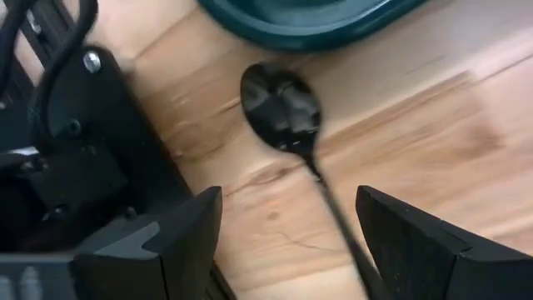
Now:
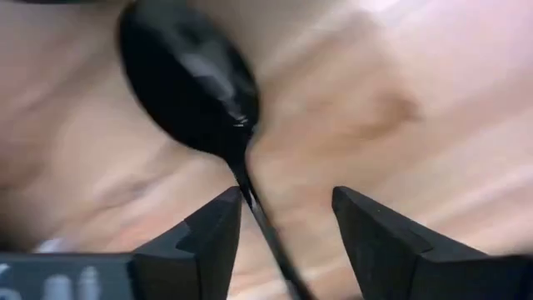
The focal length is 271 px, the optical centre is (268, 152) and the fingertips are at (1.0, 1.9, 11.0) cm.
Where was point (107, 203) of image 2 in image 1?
[256, 181]
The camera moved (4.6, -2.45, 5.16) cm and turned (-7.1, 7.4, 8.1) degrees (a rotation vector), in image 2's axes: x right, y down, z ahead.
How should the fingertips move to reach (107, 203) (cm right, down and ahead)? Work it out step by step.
In image 1: (256, 181)
Lens distortion: small
With the camera's turn undone = (256, 181) rotated by (7.1, -7.4, -8.1) degrees = (223, 151)
Shift in x = 223 - 107 = 116 px
Pixels from centre = 223 - 268 = -45 px
Depth = (focal length × move right - pixels from centre × move ahead) / shift = (271 × 4.6 - (-45) × 5.16) / 116 = (1246.6 - (-232.2)) / 116 = 1478.8 / 116 = 12.7 cm
Right of the camera = (x - centre x) × depth / focal length = (107 - 268) × 12.7 / 271 = -7.5 cm
Down from the camera = (y - centre y) × depth / focal length = (203 - 152) × 12.7 / 271 = 2.4 cm
From the fingertips = (right, down, depth) - fingertips = (-7.5, 2.4, 12.7) - (1.0, 1.9, 11.0) = (-8.5, 0.5, 1.7) cm
Between the fingers? no
